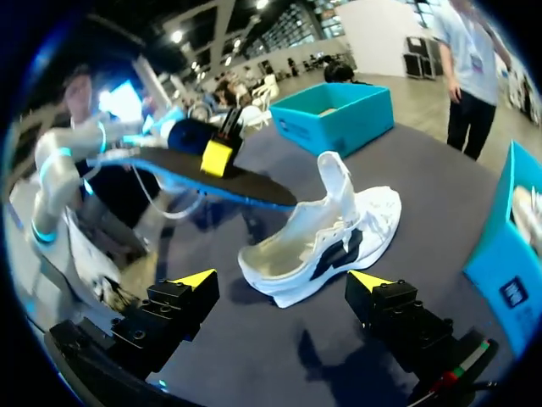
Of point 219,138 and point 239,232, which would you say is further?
point 239,232

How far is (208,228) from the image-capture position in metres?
0.484

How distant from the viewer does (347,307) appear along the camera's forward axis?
23.0 centimetres

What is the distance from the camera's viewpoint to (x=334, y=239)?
0.215m

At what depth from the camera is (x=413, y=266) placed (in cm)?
22.3

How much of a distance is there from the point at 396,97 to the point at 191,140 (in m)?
3.747

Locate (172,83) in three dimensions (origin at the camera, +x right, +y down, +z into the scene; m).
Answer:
(-3.778, -4.262, 4.082)

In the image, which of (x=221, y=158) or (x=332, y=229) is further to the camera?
(x=332, y=229)

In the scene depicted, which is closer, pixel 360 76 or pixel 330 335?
pixel 330 335

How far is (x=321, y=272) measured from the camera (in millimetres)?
237

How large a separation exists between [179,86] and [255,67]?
2664 millimetres

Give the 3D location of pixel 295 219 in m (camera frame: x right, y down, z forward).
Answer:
(0.017, 0.015, 0.253)

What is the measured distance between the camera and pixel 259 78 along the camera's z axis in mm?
4926

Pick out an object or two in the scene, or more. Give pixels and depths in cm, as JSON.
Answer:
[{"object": "white shoe", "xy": [326, 238], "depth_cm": 20.9}, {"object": "blue-and-black insole", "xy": [212, 178], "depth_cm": 13.7}]

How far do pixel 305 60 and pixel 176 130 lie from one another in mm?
7002

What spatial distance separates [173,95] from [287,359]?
6.865 metres

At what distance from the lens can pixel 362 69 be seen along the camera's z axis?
405.2 cm

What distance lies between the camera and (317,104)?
0.701 meters
